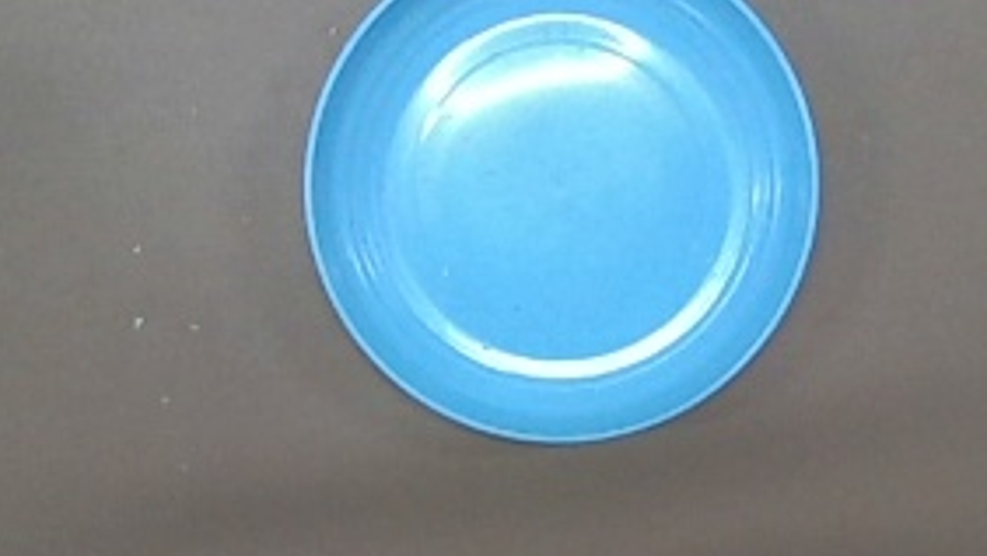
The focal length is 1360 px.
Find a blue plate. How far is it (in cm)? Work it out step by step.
Pixel: (565, 141)
Edge pixels: (309, 187), (817, 187)
Size in the image = 817 - 309 = 508 px
Real size ≈ 19.8 cm
Depth = focal length * real size / size in the image = 1360 * 19.8 / 508 = 53.0 cm
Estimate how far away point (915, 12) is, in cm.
53.9
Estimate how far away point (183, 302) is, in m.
0.556
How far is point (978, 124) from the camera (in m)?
0.544
